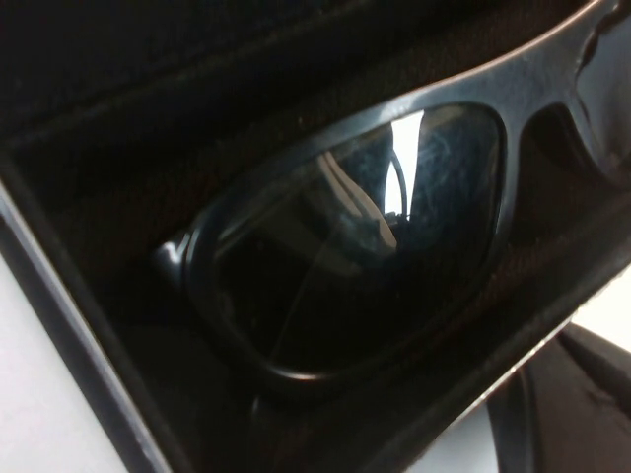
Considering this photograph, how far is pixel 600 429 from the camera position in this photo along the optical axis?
0.249 feet

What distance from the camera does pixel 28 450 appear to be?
0.358ft

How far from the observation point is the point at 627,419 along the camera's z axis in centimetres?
7.9

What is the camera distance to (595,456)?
69 millimetres

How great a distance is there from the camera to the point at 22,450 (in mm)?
109

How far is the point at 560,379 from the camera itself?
0.09 m

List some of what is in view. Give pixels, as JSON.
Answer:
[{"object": "case wall", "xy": [68, 315]}]

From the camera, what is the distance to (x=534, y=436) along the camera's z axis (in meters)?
0.07
